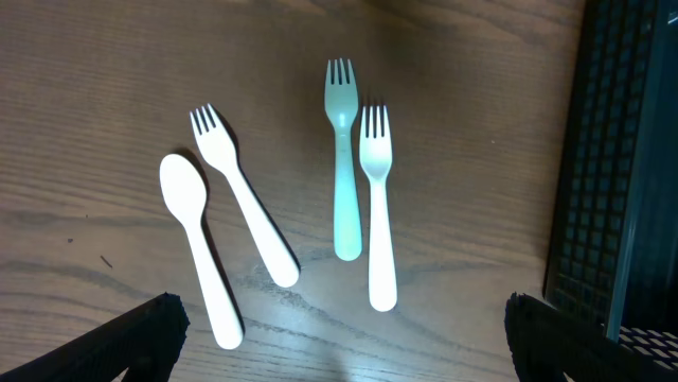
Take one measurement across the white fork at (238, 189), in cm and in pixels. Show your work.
Real span: about 15.9 cm
Opposite edges: (197, 109), (289, 286)
Span in pixels = sqrt((289 - 197)^2 + (286 - 109)^2) = 199 px
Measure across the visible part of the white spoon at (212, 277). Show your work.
Real span: about 16.2 cm
Opposite edges: (171, 154), (236, 347)
Span in pixels = sqrt((236 - 171)^2 + (347 - 154)^2) = 204 px
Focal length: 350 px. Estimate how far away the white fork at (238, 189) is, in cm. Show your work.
Depth = focal length * real span / span in pixels = 350 * 15.9 / 199 = 28.0 cm
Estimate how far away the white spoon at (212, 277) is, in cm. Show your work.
Depth = focal length * real span / span in pixels = 350 * 16.2 / 204 = 27.8 cm
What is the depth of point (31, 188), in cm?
27.6
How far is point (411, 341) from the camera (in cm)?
28.1
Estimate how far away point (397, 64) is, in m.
0.276
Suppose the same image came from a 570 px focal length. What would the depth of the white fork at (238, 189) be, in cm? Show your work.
Depth = focal length * real span / span in pixels = 570 * 15.9 / 199 = 45.5 cm
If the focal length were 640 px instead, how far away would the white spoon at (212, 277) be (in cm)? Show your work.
Depth = focal length * real span / span in pixels = 640 * 16.2 / 204 = 50.8 cm
